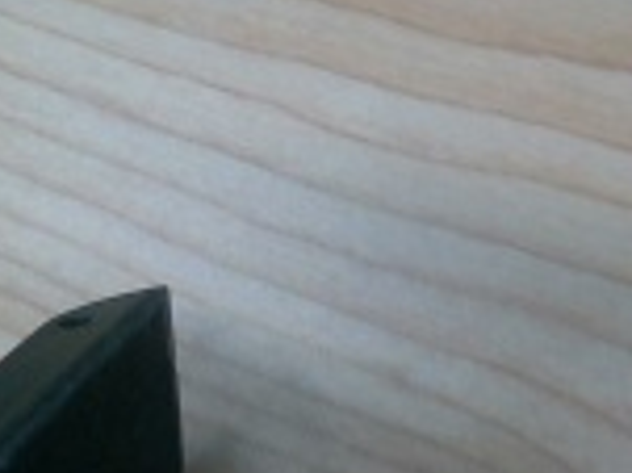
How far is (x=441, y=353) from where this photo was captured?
107 millimetres

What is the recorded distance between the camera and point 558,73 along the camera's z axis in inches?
5.00

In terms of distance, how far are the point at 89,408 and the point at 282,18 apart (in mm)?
79

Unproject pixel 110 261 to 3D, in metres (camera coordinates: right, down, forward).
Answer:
(-0.025, 0.003, 0.120)

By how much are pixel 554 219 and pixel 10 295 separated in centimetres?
6.9

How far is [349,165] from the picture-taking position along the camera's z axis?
0.404ft

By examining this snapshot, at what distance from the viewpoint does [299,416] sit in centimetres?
10.5

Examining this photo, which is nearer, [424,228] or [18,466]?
[18,466]

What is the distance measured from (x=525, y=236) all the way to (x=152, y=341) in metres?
0.051

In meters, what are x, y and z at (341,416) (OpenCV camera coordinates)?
(0.003, 0.021, 0.105)

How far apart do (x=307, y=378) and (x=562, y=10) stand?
67mm

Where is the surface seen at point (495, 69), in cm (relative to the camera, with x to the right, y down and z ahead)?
(2.6, -2.4, 12.9)

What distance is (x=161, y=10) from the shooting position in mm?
142

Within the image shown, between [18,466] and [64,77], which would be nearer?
[18,466]

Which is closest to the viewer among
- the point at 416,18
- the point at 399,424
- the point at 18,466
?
the point at 18,466

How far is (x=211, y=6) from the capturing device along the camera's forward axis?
14.2 cm

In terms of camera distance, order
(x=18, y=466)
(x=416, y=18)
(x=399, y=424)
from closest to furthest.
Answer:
1. (x=18, y=466)
2. (x=399, y=424)
3. (x=416, y=18)

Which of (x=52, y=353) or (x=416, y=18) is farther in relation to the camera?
(x=416, y=18)

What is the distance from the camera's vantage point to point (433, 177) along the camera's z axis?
120mm

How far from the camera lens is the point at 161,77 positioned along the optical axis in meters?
0.135

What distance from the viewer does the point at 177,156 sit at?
0.128m

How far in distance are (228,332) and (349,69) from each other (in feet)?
0.142

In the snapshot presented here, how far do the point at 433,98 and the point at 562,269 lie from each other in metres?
0.032
